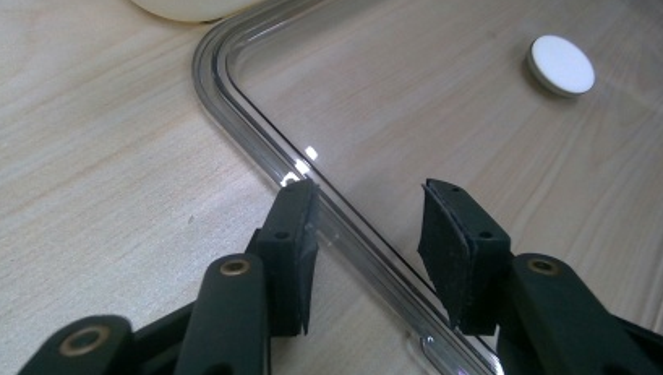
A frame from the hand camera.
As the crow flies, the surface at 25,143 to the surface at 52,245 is 1.3 inches.
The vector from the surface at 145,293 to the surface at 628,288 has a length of 6.8 inches.
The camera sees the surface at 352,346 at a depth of 4.0 inches.
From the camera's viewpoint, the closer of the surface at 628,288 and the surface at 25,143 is the surface at 25,143.
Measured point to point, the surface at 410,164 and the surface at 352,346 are 2.7 inches apart.
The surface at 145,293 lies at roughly 3.7 inches from the camera.
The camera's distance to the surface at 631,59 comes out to 8.4 inches.
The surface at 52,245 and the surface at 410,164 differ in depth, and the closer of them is the surface at 52,245.
